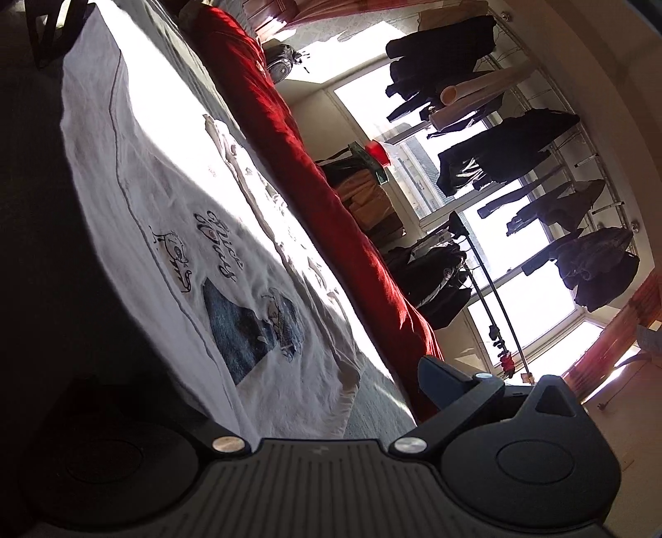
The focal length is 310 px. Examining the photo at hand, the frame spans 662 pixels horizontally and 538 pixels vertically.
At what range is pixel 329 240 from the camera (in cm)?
81.7

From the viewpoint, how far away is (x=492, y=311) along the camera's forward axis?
8.016 ft

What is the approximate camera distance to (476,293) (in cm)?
245.1

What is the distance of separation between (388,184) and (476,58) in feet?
4.527

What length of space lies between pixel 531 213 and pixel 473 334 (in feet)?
3.987

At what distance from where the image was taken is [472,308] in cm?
250.5

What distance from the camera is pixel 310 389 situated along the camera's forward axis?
26.3cm

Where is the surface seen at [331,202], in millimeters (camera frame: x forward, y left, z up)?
(844, -29, 231)

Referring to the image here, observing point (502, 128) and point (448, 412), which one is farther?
point (502, 128)

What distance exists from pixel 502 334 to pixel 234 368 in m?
2.767

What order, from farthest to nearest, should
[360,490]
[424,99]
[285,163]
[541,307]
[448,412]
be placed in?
[541,307] → [424,99] → [285,163] → [448,412] → [360,490]

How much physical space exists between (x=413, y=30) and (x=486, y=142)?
1299 millimetres

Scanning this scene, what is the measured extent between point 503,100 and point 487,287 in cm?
177.4

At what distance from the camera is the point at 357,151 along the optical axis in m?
2.061

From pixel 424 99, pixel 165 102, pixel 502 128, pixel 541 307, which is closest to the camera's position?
pixel 165 102

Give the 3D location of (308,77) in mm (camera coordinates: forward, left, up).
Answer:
(2233, 109, 1793)

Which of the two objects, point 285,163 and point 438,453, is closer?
point 438,453

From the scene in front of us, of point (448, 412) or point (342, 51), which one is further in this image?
point (342, 51)

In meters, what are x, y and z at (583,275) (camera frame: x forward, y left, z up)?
(1.477, -1.719, 0.057)

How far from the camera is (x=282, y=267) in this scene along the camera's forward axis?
37.4cm

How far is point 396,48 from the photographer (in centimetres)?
144.3

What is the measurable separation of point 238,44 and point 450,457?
1337 millimetres

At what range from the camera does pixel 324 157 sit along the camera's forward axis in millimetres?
2495
